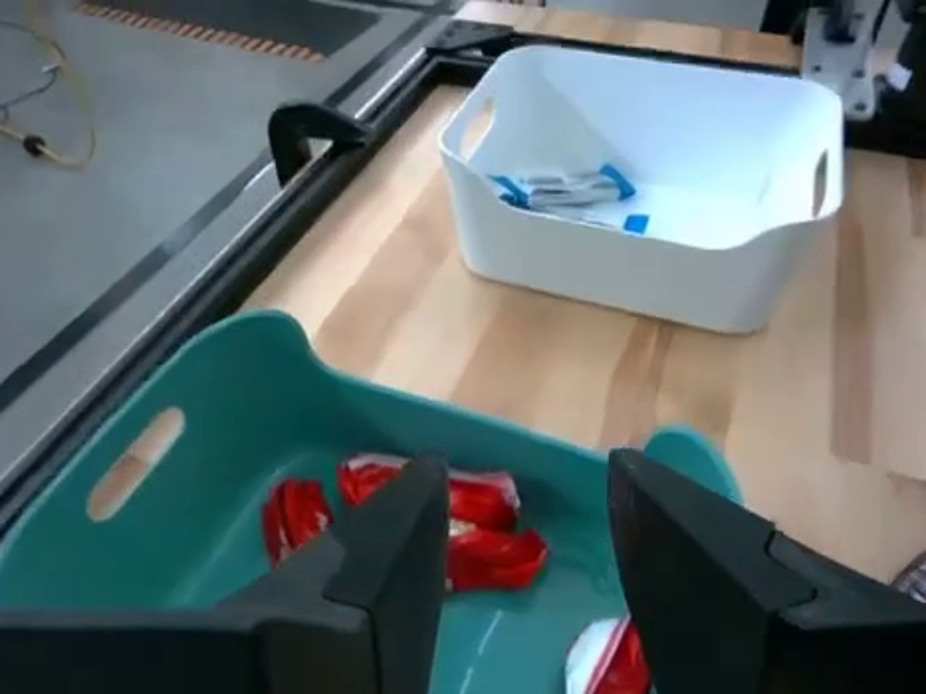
Prompt: Could you tell me whether the white basket located at (665, 179) would fit into a gap 0.08 metres wide?
Response: no

Prompt: Range to the teal basket located at (129, 476)? No need to be exact.
Response: 0.24 metres

Prompt: Which one is deeper in the image, the white basket located at (665, 179) or the red bar located at (611, 665)?
Response: the white basket

